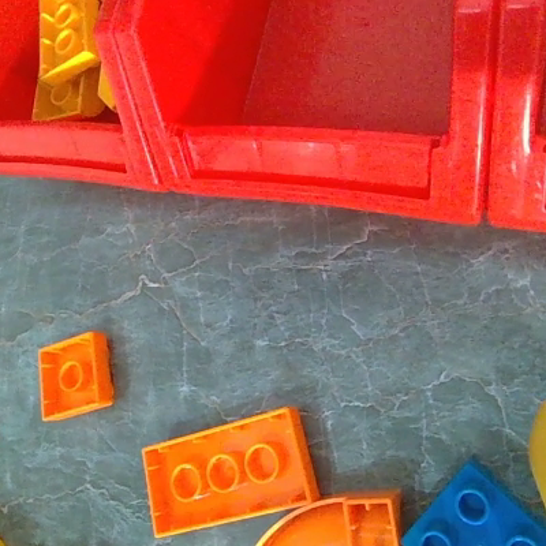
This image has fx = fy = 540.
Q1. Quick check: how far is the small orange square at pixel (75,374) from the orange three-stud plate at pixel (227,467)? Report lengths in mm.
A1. About 85 millimeters.

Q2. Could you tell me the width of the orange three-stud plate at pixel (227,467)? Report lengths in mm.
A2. About 32 millimeters.

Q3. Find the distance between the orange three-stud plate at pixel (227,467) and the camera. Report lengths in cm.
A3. About 19.5 centimeters.

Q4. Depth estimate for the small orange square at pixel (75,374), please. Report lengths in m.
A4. About 0.237 meters.

